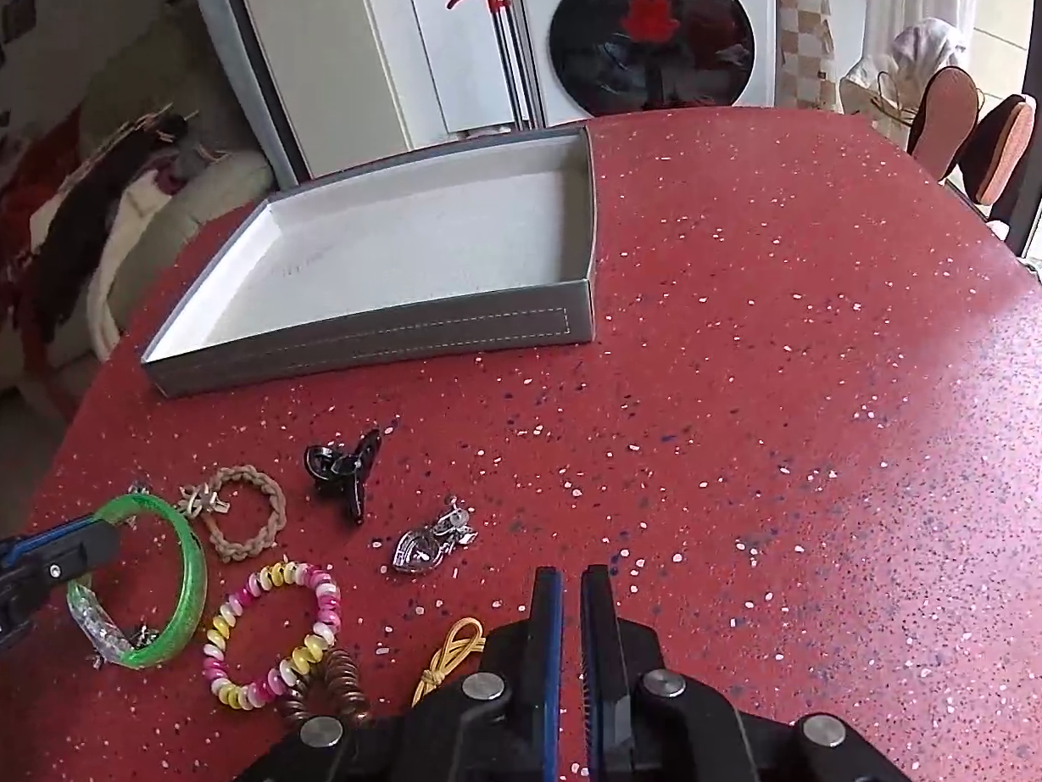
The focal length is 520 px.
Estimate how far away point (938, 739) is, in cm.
12.1
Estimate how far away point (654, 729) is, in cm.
6.8
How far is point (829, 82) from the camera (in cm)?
98.3
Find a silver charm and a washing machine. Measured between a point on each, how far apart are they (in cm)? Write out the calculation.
Silver charm: at (421, 548), depth ≈ 18.7 cm
Washing machine: at (699, 39), depth ≈ 92.0 cm
Offset in the image plane ≈ 108.1 cm
Depth offset = 92.0 - 18.7 = 73.3 cm
Total distance = √(offset in the image plane² + depth offset²) = √(108.1² + 73.3²) = 130.6 cm
